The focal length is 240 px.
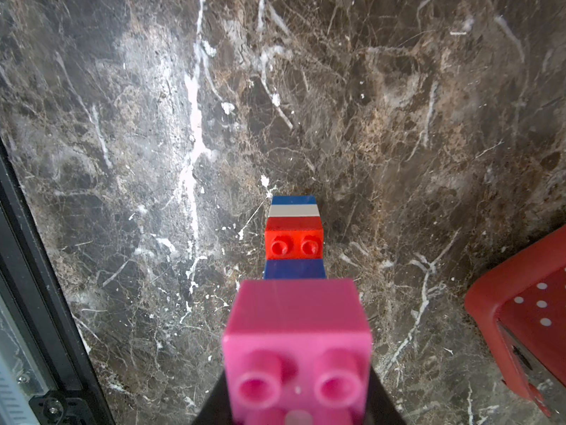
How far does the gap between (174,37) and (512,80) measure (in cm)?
26.6

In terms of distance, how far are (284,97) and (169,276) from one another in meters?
0.200

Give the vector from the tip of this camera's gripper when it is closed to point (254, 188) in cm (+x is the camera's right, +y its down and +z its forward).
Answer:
(-3.2, -7.1, 12.4)

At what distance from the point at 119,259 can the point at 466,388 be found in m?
0.448

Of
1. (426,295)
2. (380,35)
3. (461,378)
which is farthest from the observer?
(461,378)

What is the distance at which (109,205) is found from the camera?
0.758ft

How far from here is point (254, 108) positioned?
196 millimetres

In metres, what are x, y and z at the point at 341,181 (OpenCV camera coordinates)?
(0.054, -0.027, 0.213)

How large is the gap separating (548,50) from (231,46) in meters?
0.245

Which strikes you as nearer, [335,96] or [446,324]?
[335,96]

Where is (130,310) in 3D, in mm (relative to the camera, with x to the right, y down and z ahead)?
(-167, 101, 273)

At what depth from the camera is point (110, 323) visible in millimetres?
281

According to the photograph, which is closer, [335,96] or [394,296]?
[335,96]

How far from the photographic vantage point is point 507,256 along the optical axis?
0.767ft

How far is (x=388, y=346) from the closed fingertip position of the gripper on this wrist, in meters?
0.244

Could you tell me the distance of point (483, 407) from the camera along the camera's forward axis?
31.6 cm

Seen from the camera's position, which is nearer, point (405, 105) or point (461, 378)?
point (405, 105)

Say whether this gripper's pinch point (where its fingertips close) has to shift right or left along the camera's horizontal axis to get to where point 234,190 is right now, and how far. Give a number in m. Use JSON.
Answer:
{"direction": "left", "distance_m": 0.050}

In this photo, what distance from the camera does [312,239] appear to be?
0.125 m

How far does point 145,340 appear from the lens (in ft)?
0.946

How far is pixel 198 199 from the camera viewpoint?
0.225 m

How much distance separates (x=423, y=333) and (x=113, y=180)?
360 millimetres

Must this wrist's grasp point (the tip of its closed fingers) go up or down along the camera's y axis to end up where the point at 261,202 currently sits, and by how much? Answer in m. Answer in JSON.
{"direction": "up", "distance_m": 0.059}

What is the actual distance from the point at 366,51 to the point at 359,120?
0.153ft

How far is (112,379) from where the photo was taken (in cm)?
31.3

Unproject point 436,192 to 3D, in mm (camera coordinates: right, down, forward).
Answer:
(144, -18, 213)

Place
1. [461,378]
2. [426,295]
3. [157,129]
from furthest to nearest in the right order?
[461,378]
[426,295]
[157,129]
